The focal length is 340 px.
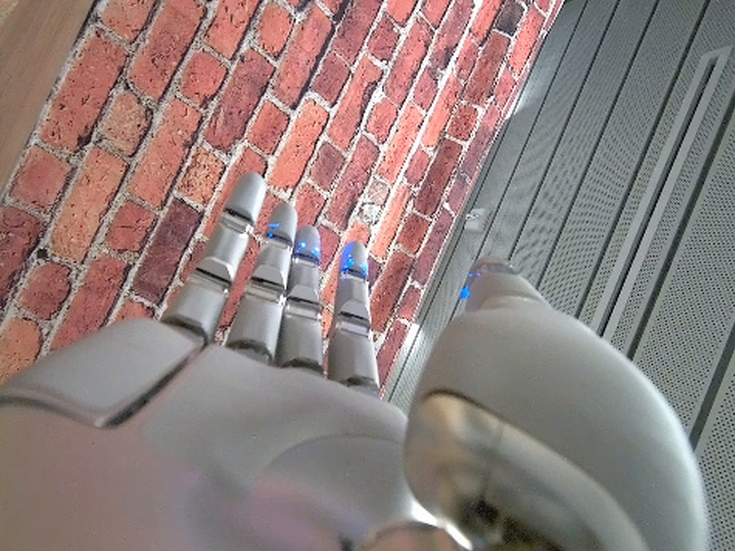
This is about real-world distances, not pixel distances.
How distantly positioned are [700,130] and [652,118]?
19.9cm

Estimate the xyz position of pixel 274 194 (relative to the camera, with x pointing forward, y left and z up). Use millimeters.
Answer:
(695, 192, 153)

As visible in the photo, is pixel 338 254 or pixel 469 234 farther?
pixel 469 234

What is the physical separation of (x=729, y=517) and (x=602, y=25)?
203.6 cm

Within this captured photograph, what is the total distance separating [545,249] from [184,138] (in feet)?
4.887

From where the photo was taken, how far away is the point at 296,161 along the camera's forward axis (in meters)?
0.709

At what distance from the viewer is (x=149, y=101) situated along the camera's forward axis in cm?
57.8

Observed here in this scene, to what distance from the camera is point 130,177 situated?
0.576m

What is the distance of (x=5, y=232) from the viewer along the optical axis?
507 mm

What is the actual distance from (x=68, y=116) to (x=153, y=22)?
20.6 centimetres

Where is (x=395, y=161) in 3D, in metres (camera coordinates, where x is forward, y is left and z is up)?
(0.830, -0.062, 0.247)

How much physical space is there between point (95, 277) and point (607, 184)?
1.755 m

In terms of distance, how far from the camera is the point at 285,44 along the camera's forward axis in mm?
676

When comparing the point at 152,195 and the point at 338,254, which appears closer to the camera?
the point at 152,195

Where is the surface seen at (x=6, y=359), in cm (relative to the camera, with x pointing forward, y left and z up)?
(51.9, 60.3, -13.0)

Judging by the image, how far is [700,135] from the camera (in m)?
1.312

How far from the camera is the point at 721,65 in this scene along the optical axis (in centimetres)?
136.2

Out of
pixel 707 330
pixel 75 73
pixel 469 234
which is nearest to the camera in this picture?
pixel 75 73

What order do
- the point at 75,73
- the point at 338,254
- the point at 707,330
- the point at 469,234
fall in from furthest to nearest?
the point at 469,234, the point at 707,330, the point at 338,254, the point at 75,73

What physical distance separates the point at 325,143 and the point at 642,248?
3.929ft

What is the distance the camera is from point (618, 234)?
1.383 meters

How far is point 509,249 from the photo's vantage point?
174.5 cm

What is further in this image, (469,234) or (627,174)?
(469,234)
